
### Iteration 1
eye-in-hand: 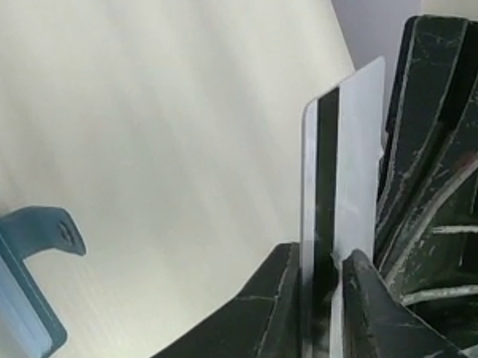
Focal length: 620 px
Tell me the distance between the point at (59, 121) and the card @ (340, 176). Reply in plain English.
The distance is about 218 mm.


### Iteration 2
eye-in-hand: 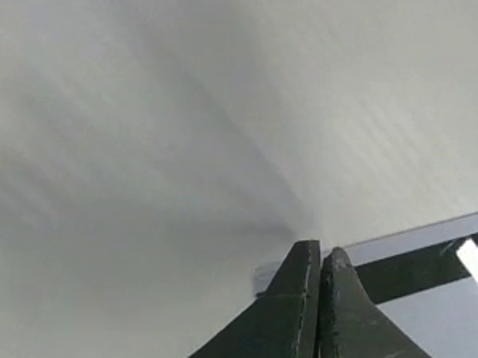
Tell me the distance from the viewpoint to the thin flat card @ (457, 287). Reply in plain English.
Roughly 172 mm from the viewpoint.

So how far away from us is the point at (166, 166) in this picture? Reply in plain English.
Roughly 143 mm from the viewpoint.

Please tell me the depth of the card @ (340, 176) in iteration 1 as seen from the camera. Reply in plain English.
Estimated at 141 mm.

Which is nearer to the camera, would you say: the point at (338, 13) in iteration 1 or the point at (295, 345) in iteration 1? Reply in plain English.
The closer one is the point at (295, 345) in iteration 1.

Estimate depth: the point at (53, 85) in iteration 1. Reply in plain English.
Around 326 mm.

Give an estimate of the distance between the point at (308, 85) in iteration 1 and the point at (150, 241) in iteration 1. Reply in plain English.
The distance is about 285 mm.

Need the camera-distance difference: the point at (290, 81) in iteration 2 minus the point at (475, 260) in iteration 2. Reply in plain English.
Around -25 mm, I think.

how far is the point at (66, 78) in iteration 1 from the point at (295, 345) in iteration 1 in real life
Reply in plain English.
Looks like 243 mm.

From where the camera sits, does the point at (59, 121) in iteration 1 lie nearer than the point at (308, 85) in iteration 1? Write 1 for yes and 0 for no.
1

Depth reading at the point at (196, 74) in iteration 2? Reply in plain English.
It's about 140 mm away.

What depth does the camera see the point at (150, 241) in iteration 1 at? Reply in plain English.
I'd estimate 360 mm.

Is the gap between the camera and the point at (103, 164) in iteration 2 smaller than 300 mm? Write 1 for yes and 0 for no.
1

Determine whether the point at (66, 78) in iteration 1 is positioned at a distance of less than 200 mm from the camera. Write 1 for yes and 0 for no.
0

